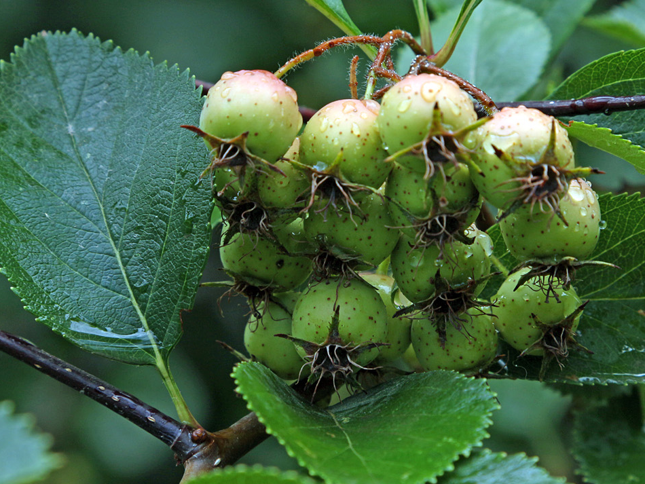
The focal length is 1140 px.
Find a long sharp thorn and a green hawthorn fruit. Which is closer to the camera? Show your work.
Long sharp thorn: pixel (624, 101), depth ≈ 16.3 cm
Green hawthorn fruit: pixel (517, 153), depth ≈ 14.3 cm
Comparison: 14.3 < 16.3
Answer: green hawthorn fruit
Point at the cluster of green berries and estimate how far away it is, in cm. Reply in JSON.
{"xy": [395, 225], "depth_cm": 15.2}
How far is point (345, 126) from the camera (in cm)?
14.8
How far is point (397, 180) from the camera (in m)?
0.15
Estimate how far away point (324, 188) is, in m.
0.15
